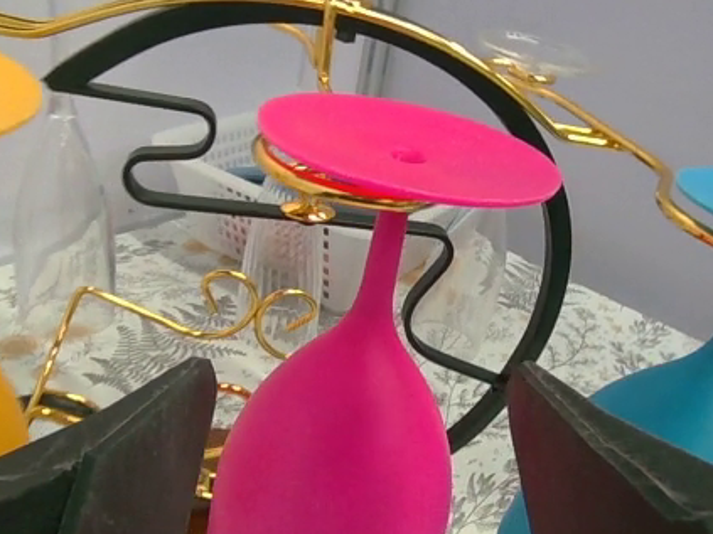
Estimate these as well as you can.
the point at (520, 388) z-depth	13.7 cm
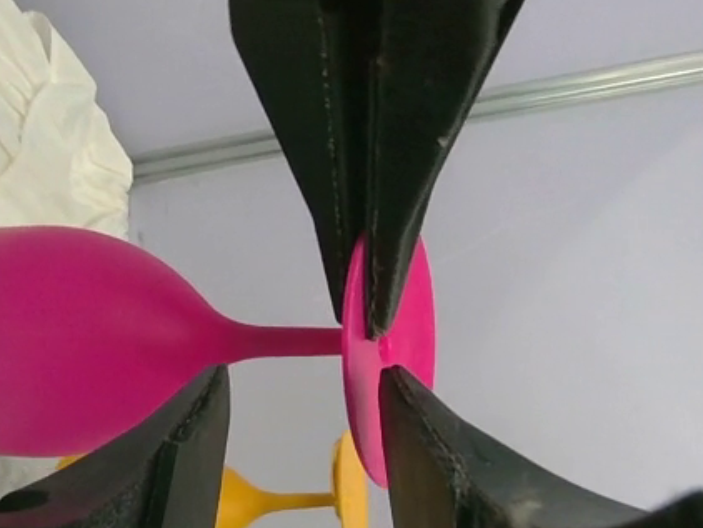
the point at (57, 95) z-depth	56.0 cm
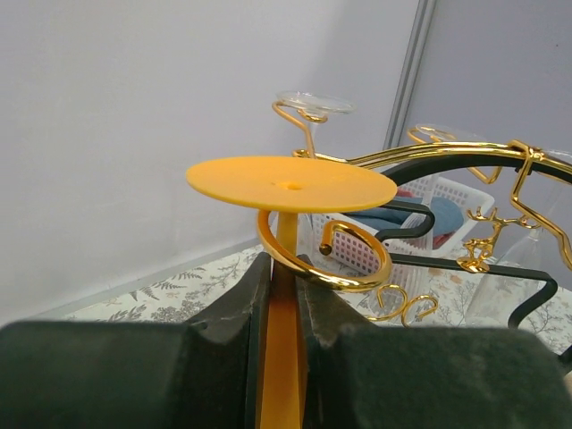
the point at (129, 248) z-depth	48.5 cm
